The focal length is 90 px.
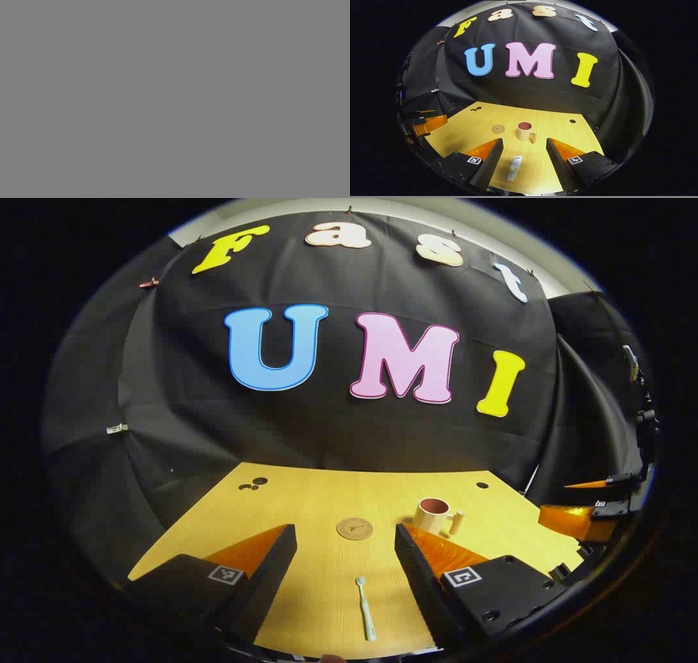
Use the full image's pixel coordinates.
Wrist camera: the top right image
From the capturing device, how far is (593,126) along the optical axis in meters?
0.674

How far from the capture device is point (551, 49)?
0.480m

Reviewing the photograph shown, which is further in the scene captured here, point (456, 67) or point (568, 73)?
point (456, 67)

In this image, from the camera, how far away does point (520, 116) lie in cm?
63.6

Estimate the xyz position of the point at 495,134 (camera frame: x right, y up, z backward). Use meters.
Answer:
(-0.163, -0.224, -0.443)

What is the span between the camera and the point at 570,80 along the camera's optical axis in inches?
22.19

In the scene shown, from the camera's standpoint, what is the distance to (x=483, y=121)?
55.8 centimetres

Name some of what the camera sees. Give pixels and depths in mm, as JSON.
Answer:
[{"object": "bare wooden desktop", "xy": [546, 119], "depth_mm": 596}]

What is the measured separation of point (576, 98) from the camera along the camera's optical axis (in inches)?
24.30

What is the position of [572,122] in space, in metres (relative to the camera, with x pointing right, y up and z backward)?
(0.345, -0.180, -0.548)

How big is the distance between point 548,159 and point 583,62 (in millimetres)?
697

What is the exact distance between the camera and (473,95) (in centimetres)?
81.4

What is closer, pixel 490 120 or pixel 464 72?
pixel 490 120

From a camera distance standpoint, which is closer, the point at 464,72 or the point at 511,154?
the point at 511,154

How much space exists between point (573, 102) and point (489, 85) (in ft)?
2.384

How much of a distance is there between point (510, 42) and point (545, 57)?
0.930ft

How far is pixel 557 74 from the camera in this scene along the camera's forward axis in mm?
564

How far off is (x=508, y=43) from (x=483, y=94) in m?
0.570
